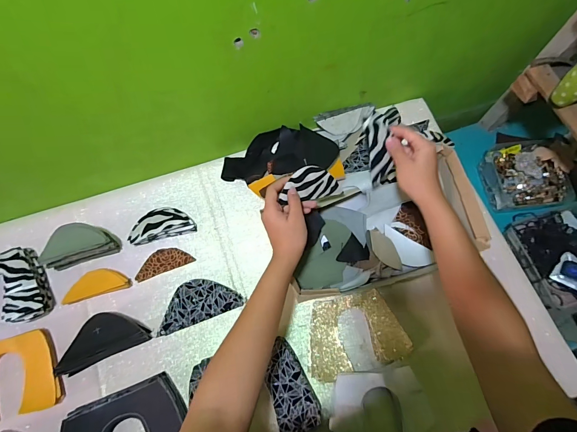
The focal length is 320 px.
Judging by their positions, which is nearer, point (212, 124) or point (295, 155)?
point (212, 124)

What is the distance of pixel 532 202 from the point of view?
730 mm

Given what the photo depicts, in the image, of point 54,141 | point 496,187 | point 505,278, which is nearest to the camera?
point 54,141

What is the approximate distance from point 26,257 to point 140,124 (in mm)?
336

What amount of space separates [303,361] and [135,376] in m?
0.286

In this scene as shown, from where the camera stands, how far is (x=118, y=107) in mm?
450

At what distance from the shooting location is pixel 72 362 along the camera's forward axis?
53.7 centimetres

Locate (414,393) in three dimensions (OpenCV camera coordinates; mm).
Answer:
(202, 286, 516)

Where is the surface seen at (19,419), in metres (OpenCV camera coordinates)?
(-0.450, 0.341, 0.537)

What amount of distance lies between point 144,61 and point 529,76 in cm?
69.5

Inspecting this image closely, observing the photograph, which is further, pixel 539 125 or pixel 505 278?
pixel 539 125

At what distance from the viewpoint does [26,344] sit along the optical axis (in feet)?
1.777

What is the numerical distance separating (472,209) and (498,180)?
0.288m

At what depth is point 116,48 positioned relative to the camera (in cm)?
38.3

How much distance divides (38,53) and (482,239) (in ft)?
2.174

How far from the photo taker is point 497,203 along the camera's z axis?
75.7 centimetres

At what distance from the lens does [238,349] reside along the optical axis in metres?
0.374

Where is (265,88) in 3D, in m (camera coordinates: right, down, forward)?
(-0.039, -0.212, 0.533)

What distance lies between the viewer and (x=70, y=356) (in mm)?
538

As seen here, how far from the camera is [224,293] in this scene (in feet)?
1.879

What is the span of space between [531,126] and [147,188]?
1.012m

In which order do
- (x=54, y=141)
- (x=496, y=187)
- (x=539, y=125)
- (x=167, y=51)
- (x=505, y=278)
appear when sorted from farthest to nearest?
(x=539, y=125)
(x=496, y=187)
(x=505, y=278)
(x=54, y=141)
(x=167, y=51)

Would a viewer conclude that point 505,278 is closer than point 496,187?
Yes
